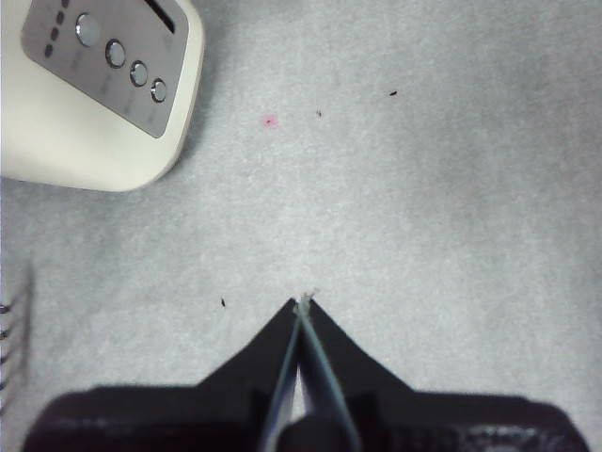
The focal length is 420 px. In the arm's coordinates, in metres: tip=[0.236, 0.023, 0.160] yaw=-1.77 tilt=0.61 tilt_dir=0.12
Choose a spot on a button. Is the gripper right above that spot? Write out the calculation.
Button: at (87, 25)
Going straight down, the gripper lands at: (354, 309)
Offset right in the picture ≈ -0.105 m
Offset up in the picture ≈ 0.123 m
Picture right, in the arm's axes = (cos(yaw), sin(yaw)) = (cos(-1.77), sin(-1.77)) = (-0.198, -0.980)
Picture up, in the arm's axes = (-sin(yaw), cos(yaw)) = (0.980, -0.198)
Move = offset right * picture right + offset up * picture up = -0.105 * (-0.198, -0.980) + 0.123 * (0.980, -0.198) = (0.141, 0.079) m
Goal = tip + move = (0.236, 0.023) + (0.141, 0.079) = (0.377, 0.102) m
Length of the move = sqrt(0.141^2 + 0.079^2) = 0.162 m
Lined up (within 0.02 m)? 0.162 >= 0.02, so no
